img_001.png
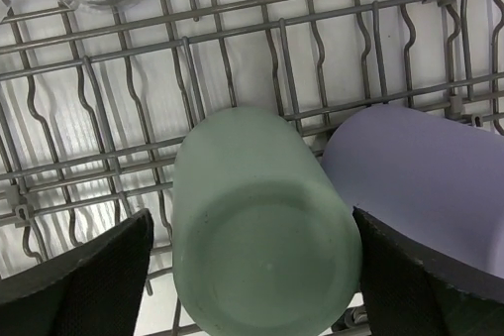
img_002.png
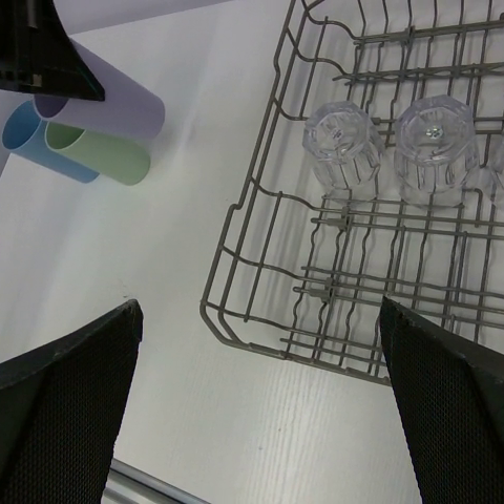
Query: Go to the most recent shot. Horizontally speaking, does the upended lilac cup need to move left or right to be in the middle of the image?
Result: right
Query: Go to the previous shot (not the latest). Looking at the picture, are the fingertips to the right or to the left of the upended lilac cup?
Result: left
